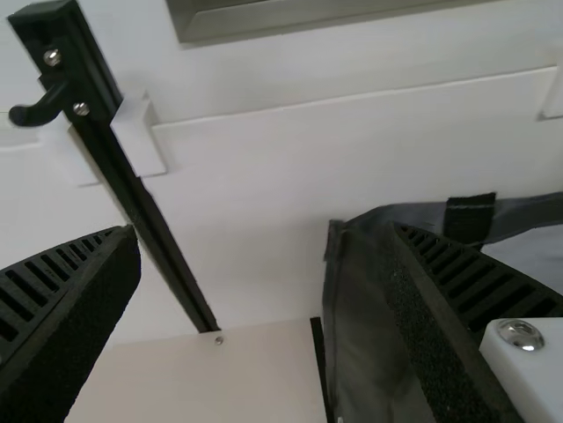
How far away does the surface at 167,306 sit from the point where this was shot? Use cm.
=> 53.6cm
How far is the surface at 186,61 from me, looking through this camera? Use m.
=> 0.335m
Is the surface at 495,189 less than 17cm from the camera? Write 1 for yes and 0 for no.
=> 0
